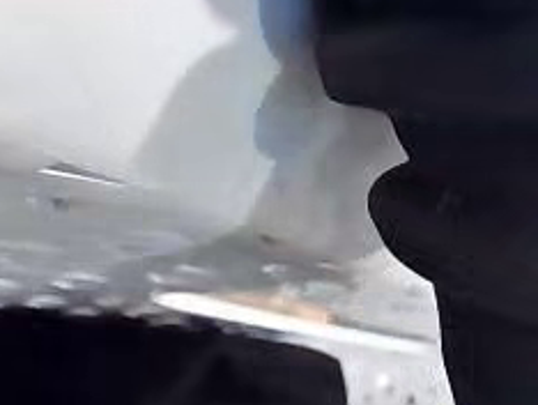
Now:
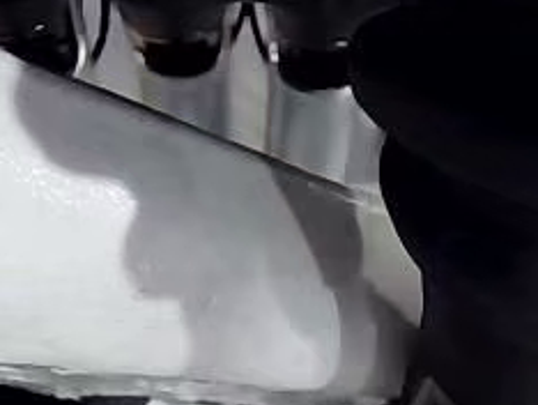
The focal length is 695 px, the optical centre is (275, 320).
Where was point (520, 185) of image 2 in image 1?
on the gripper
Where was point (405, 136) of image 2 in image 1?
on the gripper
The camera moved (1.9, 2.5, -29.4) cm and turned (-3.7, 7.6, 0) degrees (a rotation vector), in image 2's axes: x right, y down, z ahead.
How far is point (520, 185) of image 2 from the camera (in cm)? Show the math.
In image 1: it moves with the camera, so can't triangulate
Depth ≈ 5.8 cm
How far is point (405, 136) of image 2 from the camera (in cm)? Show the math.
In image 1: it moves with the camera, so can't triangulate
Depth ≈ 6.6 cm
